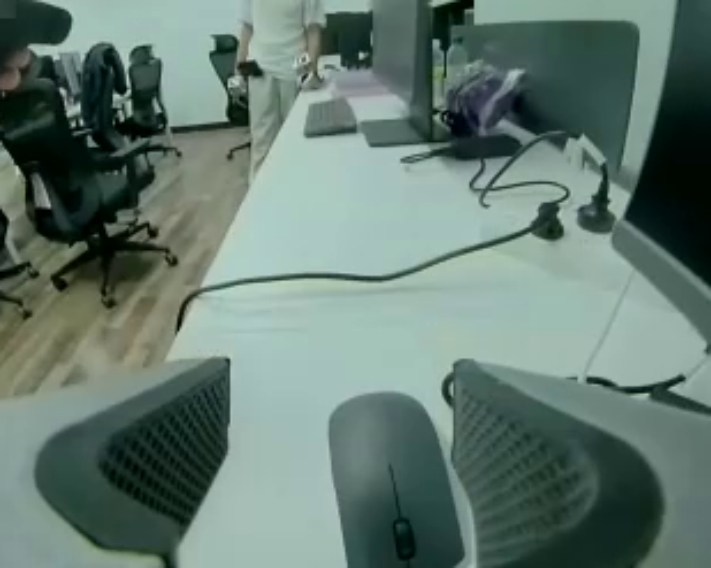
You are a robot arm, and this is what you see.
- Which sits in front relative to the camera, point (484,279) or point (272,467)? Tell me briefly.
- Point (272,467) is closer to the camera.
- Which is nearest the camera out of the mouse and point (516,198)? Tell me briefly.
- The nearer one is the mouse.
- Is point (300,83) more remote from the camera than point (192,205)?
- No.
- Can you see the white counter?
- Yes.
